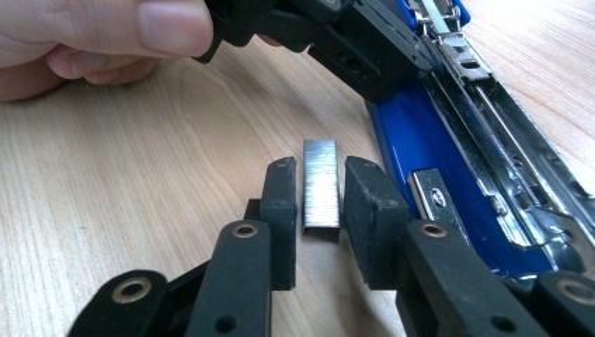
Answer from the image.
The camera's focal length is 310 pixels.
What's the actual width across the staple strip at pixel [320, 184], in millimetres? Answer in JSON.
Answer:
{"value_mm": 11}
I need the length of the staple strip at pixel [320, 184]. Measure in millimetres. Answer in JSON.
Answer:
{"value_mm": 29}
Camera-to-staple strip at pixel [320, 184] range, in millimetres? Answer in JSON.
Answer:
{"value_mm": 96}
